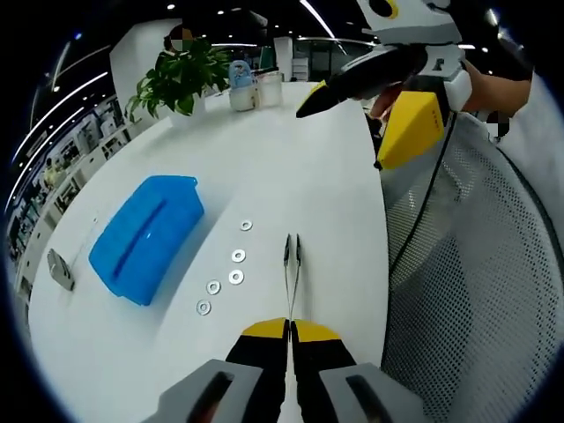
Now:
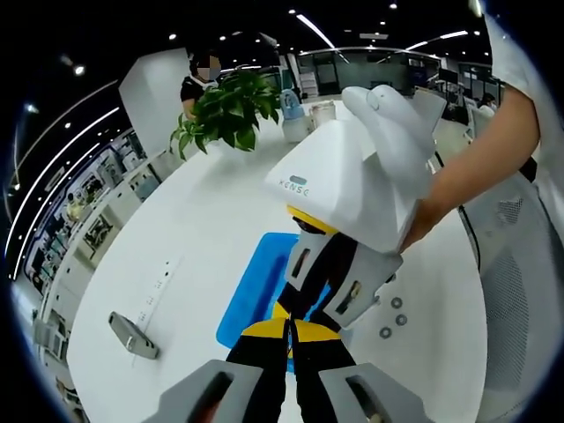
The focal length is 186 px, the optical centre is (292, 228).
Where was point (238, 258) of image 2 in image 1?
hidden
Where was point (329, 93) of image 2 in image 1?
[318, 80]
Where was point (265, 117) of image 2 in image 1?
[210, 85]
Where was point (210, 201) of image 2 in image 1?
[146, 159]
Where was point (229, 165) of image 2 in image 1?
[176, 129]
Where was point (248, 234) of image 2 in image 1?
hidden
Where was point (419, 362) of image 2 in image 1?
hidden
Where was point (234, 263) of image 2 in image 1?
hidden
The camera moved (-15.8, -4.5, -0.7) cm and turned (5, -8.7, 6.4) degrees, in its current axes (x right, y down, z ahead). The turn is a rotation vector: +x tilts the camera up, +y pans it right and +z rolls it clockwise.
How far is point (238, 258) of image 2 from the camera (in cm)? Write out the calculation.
In image 1: hidden, so can't triangulate
Estimated depth ≈ 32.0 cm
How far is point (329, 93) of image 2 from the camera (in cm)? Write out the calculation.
In image 1: (318, 80)
Lens distortion: too large to triangulate
Estimated depth ≈ 455.2 cm
